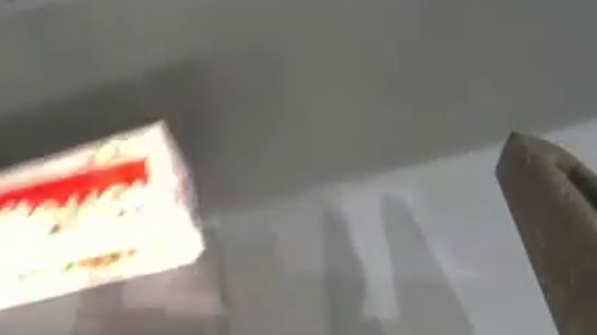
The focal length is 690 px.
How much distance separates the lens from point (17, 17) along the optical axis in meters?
0.329

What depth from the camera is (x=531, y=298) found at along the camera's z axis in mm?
240

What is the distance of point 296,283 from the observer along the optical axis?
0.250m

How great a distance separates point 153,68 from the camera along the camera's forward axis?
12.04 inches

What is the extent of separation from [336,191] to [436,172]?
3.7 cm

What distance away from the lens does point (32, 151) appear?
0.954 ft

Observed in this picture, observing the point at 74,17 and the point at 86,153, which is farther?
the point at 74,17

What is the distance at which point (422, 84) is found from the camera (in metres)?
0.288

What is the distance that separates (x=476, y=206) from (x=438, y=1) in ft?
0.321

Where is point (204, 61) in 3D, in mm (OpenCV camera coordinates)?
(-42, -47, 305)

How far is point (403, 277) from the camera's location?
0.812ft

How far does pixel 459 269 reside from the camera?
0.248 m

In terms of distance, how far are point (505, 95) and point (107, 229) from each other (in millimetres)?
161

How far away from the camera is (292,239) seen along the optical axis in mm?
259

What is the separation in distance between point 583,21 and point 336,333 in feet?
0.526

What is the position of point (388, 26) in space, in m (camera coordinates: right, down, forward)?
(0.037, -0.060, 0.304)

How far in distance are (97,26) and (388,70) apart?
0.453 ft

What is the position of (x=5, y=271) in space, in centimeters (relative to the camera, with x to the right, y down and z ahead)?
(-10.1, 3.6, 22.2)

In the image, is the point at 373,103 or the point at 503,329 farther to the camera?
the point at 373,103

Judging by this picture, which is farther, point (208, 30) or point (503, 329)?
point (208, 30)

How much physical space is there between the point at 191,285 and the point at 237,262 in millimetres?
19
